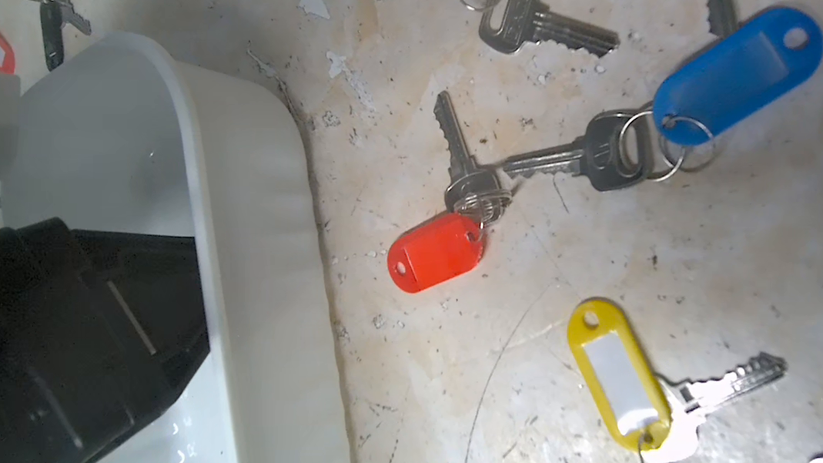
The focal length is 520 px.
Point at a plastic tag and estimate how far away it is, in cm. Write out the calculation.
Pixel: (752, 65)
Opposite edges: (715, 44), (759, 108)
Size in pixels = √((759 - 715)² + (108 - 44)²) = 78 px
True size ≈ 2.1 cm
Distance from the camera = focal length × true size / size in pixels = 520 × 2.1 / 78 = 14.0 cm
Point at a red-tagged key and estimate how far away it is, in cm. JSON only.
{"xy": [439, 249], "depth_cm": 20.3}
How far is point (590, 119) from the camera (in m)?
0.175
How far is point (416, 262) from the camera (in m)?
0.210
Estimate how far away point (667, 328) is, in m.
0.167
